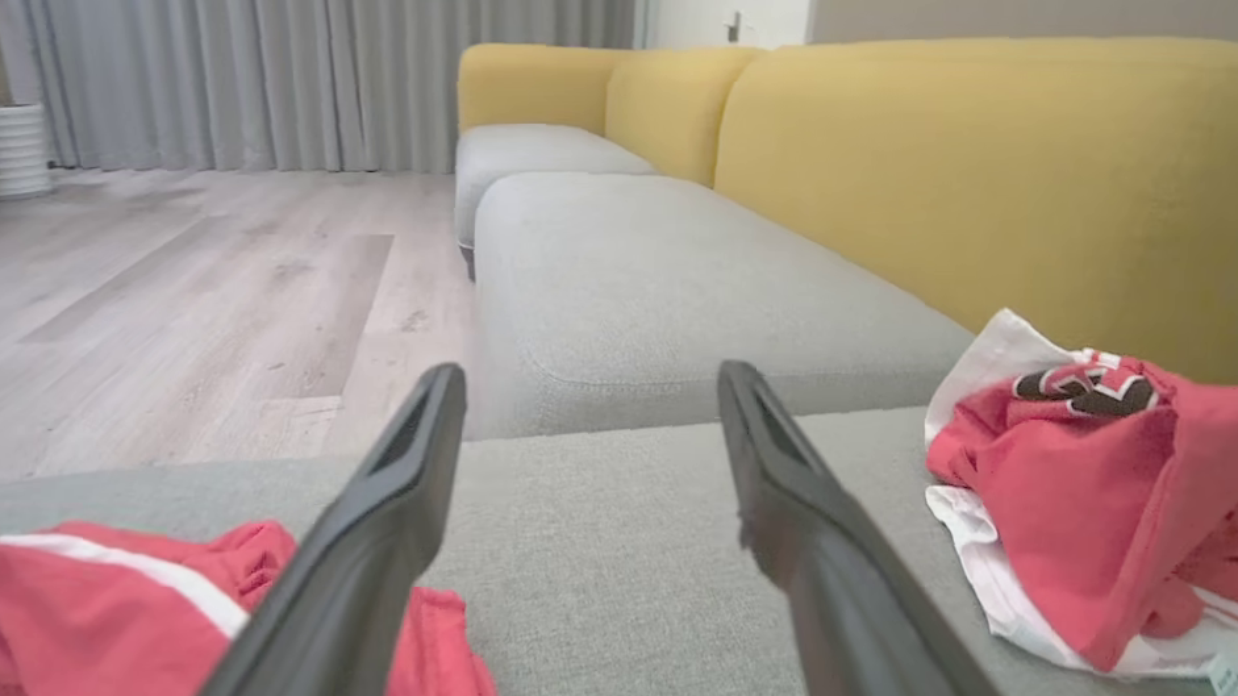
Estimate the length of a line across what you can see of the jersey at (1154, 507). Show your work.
Actual size ≈ 13.2 cm
Endpoints: (1075, 669), (1214, 386)
Size in pixels = √((1214 − 1075)² + (669 − 386)²) = 315 px
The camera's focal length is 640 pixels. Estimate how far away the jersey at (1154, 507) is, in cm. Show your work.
Distance = focal length × actual size / size in pixels = 640 × 13.2 / 315 = 26.8 cm
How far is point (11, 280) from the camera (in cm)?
166.4
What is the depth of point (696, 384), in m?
0.624
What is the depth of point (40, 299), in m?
1.561
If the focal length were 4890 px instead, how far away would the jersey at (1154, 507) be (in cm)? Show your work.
Distance = focal length × actual size / size in pixels = 4890 × 13.2 / 315 = 204.9 cm
